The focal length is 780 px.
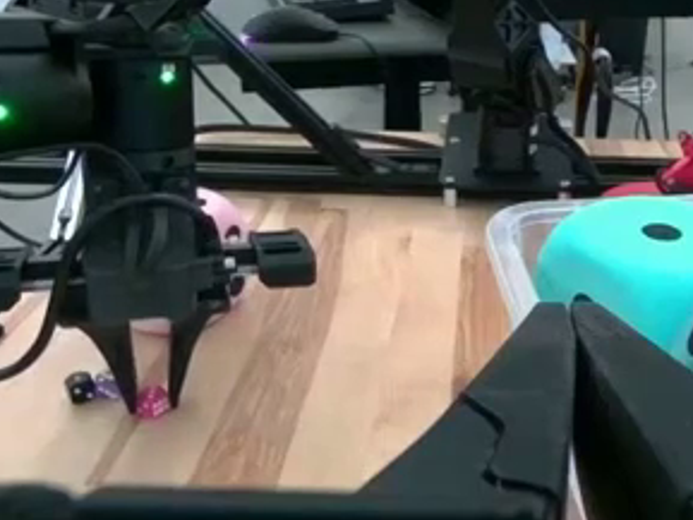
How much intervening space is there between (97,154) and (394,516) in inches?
15.84

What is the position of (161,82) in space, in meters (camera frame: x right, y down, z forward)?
(-0.089, -0.089, 0.406)

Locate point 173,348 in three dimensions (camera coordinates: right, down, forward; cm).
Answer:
(-9.5, 4.9, 47.6)

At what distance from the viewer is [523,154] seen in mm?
723

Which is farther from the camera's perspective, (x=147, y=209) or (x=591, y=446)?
(x=147, y=209)

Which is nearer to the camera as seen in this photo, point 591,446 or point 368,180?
point 591,446

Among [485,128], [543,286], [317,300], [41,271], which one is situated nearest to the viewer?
[543,286]

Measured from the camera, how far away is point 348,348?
53.6cm

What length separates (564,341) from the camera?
0.088m

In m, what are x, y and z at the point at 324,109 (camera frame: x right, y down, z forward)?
(-0.025, -0.195, 1.017)

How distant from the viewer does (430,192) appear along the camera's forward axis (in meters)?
0.741

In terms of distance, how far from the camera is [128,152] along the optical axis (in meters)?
0.412

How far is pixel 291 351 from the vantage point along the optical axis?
1.765 ft

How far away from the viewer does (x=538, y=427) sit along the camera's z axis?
0.224 feet

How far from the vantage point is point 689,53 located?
3.874 metres

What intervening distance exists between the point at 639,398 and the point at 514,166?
67.6 cm

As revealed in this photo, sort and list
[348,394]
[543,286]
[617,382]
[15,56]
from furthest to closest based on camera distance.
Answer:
1. [348,394]
2. [15,56]
3. [543,286]
4. [617,382]

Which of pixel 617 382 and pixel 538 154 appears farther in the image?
pixel 538 154

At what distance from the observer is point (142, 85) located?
15.80 inches

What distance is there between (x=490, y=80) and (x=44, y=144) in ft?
1.311

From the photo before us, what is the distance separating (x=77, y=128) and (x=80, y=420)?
0.180 m

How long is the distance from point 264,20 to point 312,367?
2.034 ft

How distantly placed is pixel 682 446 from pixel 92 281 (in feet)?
1.225
